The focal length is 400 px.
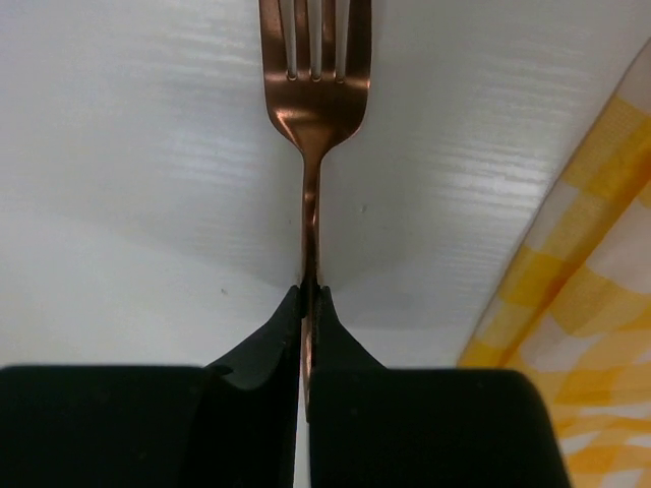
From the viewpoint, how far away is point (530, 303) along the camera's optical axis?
142 millimetres

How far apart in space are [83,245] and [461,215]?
13.0cm

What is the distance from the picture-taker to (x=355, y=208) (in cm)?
12.8

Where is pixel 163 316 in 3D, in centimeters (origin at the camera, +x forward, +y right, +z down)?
(16.5, -6.7, 2.9)

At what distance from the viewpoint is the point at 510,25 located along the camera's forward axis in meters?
0.093

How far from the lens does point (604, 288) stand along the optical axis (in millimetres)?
119

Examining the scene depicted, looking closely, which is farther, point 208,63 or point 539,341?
point 539,341

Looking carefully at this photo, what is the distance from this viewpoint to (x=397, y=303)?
0.515 feet

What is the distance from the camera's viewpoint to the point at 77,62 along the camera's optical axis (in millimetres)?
100

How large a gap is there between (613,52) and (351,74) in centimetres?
6.4

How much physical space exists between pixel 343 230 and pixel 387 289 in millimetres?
33

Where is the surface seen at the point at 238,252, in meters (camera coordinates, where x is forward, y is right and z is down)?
(0.141, -0.031, 0.002)

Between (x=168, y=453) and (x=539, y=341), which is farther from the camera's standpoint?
(x=539, y=341)

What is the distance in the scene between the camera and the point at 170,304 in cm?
16.0

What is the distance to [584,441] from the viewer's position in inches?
8.40

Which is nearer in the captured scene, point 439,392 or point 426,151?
point 439,392

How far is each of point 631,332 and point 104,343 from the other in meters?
0.208

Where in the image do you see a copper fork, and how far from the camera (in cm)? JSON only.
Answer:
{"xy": [313, 102], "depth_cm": 10.2}
